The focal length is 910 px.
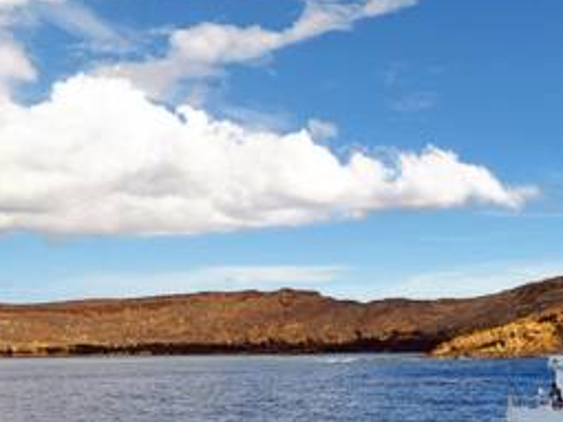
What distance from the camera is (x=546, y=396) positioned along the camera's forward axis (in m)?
31.3

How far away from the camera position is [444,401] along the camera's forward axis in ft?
196

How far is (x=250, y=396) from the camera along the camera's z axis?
2809 inches

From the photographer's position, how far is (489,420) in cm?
4645

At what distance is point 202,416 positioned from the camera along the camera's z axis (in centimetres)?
5562

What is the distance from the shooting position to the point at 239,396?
236 feet

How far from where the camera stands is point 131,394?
254 feet

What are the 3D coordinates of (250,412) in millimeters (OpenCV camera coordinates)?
(-1756, 12411, 57445)

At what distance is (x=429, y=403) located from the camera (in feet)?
192

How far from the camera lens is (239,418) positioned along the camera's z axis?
2099 inches
